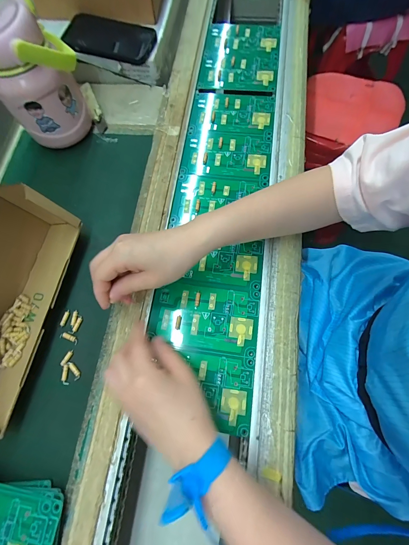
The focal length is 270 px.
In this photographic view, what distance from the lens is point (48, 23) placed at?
46.0 cm

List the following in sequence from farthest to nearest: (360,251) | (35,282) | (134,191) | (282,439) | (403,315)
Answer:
(360,251) → (134,191) → (35,282) → (282,439) → (403,315)

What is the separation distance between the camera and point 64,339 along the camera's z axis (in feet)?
1.091

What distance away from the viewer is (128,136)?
1.394 ft

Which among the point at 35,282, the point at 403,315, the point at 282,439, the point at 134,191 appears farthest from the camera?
the point at 134,191

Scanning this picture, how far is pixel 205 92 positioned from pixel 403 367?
48.5cm

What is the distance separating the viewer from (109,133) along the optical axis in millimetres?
430

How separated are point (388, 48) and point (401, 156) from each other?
0.997 meters

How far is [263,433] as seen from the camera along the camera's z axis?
29.0 cm

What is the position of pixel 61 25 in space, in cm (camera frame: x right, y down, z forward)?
(-24.5, -42.4, 45.9)

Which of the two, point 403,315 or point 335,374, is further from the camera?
point 335,374

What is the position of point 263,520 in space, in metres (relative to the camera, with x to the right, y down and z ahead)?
(0.049, 0.205, 0.221)

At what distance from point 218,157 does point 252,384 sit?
12.95 inches

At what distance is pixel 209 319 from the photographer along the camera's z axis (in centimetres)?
34.1

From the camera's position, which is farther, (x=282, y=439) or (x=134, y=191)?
(x=134, y=191)

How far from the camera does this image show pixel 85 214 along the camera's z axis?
39.3 centimetres

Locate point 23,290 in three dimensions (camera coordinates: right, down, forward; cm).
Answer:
(-23.3, 2.4, 34.5)

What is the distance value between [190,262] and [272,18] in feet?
2.614

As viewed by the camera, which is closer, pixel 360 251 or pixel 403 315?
pixel 403 315

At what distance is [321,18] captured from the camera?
850 millimetres

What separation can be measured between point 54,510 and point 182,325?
0.215 m

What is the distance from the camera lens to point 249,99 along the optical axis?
446mm

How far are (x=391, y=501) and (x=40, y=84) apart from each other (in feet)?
2.317
